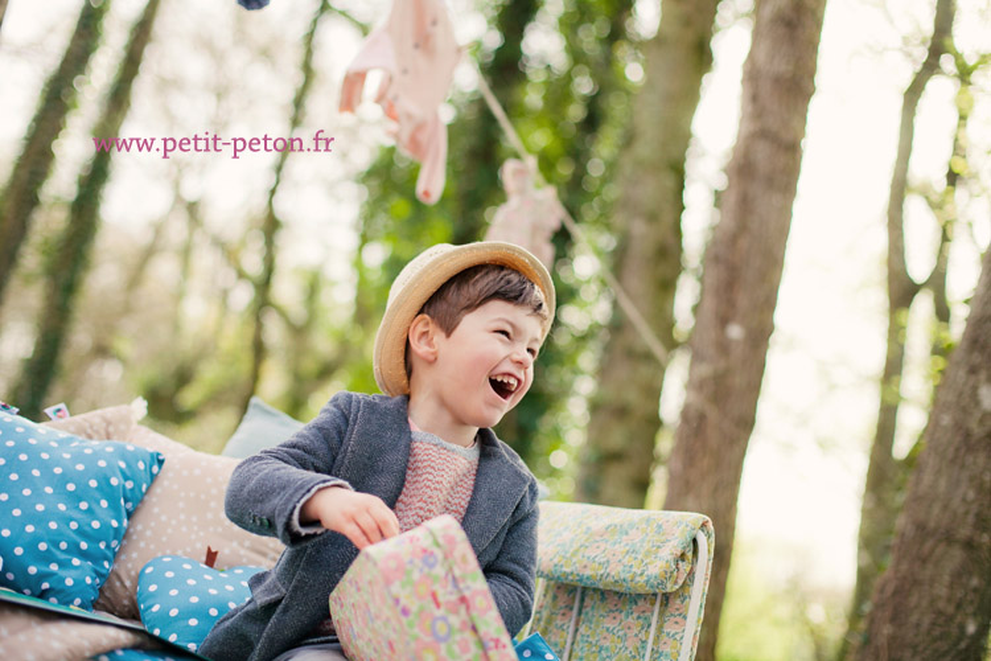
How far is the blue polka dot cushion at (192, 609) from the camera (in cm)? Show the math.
Edges: (140, 570), (264, 570)
Real size: about 27.0 cm
Apparent size = 264 - 140 = 124 px
Focal length: about 850 px
Depth = focal length * real size / apparent size = 850 * 27.0 / 124 = 185.1 cm
